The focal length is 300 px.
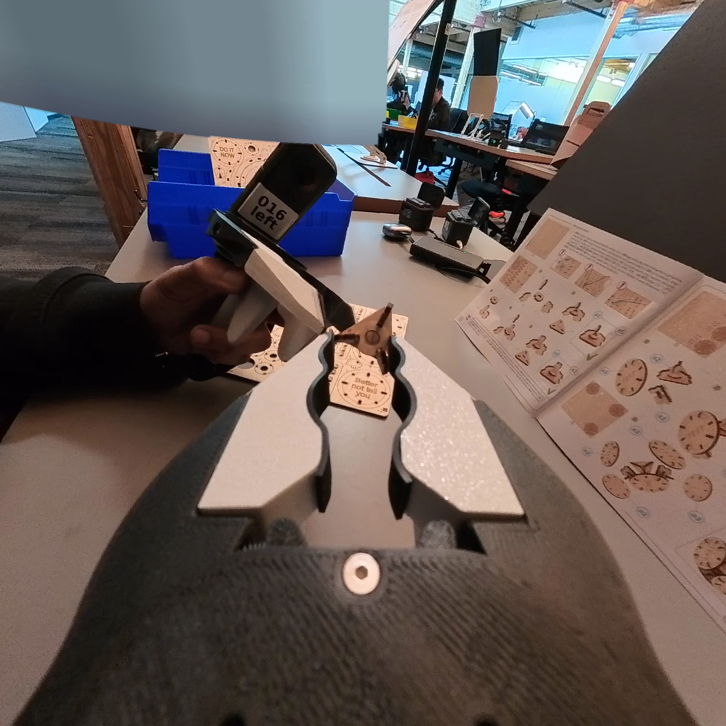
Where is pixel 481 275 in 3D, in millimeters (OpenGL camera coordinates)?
(222, 164, -570)

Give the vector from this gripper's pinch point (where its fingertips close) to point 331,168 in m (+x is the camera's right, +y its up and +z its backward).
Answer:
(-0.024, 0.137, -0.084)

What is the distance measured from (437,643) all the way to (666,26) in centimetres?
847.2

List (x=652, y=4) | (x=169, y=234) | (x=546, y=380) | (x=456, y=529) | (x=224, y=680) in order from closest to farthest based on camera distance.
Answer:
1. (x=224, y=680)
2. (x=456, y=529)
3. (x=546, y=380)
4. (x=169, y=234)
5. (x=652, y=4)

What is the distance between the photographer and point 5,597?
0.16 meters

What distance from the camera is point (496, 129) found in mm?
2196

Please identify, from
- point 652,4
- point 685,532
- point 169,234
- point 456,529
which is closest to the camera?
point 456,529

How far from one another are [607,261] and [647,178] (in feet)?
0.30

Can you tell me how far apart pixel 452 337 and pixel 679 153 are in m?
0.26

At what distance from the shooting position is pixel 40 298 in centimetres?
22.2

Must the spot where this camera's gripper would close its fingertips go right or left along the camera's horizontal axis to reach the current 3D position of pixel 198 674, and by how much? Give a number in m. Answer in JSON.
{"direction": "left", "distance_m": 0.022}

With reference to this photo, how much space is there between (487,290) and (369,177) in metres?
0.76

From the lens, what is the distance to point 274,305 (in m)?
0.17

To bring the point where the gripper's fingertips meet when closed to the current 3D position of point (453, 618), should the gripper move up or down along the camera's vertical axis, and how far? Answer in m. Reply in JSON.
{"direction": "down", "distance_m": 0.052}

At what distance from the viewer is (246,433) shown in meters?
0.08

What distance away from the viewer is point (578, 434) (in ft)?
0.91

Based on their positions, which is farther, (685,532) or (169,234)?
(169,234)

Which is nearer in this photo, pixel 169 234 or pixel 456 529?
pixel 456 529

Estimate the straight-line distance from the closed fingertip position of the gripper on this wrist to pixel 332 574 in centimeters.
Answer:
11.4

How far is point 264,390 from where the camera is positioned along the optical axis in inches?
3.78

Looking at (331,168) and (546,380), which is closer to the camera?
(331,168)

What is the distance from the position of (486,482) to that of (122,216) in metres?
2.16

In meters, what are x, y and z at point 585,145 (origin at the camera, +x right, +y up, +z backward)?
(0.258, 0.252, -0.354)

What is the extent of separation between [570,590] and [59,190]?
12.022ft

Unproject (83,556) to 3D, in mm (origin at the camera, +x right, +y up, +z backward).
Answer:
(-161, -111, -175)

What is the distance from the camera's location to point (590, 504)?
0.25 meters

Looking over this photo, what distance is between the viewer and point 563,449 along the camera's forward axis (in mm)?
284
